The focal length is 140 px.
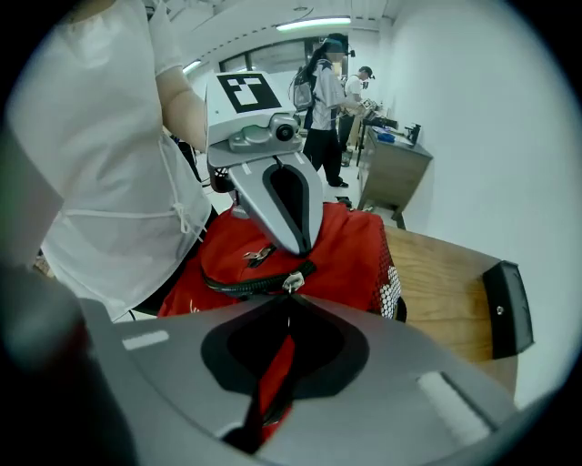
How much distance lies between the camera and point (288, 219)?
0.12 m

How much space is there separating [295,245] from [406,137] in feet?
5.46

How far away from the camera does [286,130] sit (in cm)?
12.3

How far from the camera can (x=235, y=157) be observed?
0.373 feet

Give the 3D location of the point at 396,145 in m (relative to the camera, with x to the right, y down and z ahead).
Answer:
(0.777, -0.626, 0.781)

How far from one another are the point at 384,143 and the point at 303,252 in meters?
1.16

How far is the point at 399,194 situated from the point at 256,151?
1.40m

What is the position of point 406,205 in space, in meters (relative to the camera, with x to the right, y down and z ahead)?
(1.110, -0.231, 1.084)

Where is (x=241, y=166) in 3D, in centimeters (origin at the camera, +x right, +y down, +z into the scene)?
(-4.6, -5.8, 11.6)

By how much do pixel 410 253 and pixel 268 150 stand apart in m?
0.36

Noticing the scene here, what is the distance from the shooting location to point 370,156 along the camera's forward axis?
1051 millimetres

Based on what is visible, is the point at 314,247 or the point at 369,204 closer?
the point at 314,247

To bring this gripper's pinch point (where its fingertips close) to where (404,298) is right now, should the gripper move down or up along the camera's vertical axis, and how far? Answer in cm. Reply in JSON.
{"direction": "down", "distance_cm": 8.2}

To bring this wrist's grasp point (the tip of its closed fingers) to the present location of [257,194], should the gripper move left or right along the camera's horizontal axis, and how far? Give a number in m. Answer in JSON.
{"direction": "left", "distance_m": 0.023}

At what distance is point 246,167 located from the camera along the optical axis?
11.8cm

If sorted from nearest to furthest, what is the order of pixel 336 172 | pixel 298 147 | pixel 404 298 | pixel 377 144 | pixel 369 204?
pixel 298 147, pixel 404 298, pixel 377 144, pixel 369 204, pixel 336 172

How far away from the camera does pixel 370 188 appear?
1135 millimetres

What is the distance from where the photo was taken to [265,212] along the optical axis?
0.12 metres

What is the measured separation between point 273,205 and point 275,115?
0.303 feet

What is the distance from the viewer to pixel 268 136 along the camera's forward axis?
0.12 metres

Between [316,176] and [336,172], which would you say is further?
[336,172]

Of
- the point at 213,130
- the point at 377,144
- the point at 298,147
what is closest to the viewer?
the point at 213,130

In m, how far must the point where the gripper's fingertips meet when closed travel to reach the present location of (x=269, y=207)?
0.07

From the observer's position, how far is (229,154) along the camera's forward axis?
0.11 metres

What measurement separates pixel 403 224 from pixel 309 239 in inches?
57.37

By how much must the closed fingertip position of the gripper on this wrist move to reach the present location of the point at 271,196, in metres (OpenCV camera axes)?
(-0.011, -0.083, 0.015)

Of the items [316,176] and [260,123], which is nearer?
[260,123]
